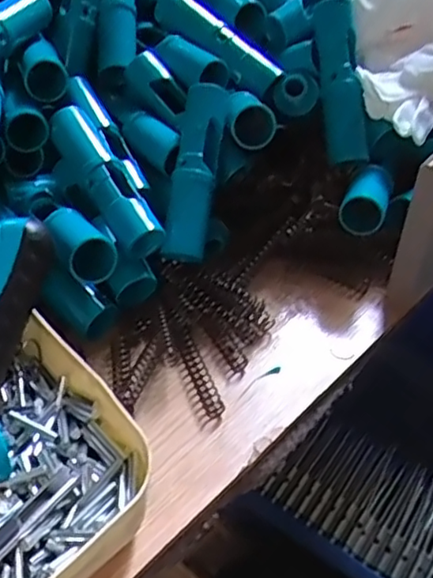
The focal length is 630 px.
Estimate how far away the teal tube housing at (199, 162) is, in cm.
43.0
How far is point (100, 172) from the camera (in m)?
0.409
